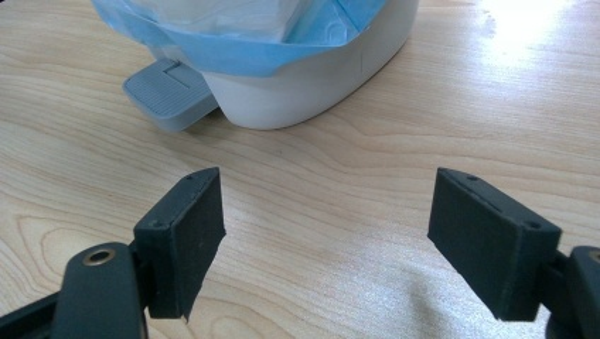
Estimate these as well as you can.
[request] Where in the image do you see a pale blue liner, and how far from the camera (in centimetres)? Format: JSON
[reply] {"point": [283, 36], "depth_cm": 12.3}
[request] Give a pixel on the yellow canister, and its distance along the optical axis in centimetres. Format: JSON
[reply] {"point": null, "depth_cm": null}
